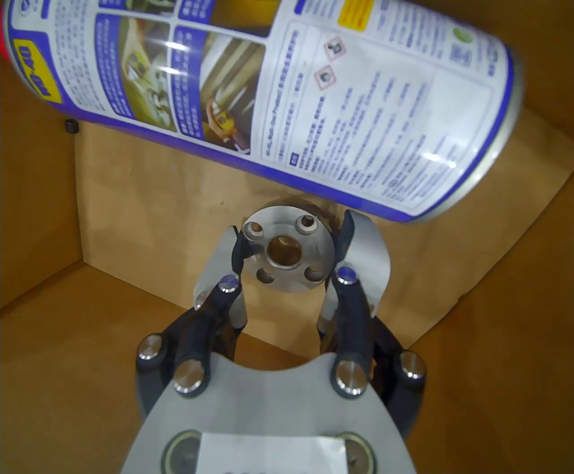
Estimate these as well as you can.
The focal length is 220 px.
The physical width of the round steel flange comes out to 3.8 cm.
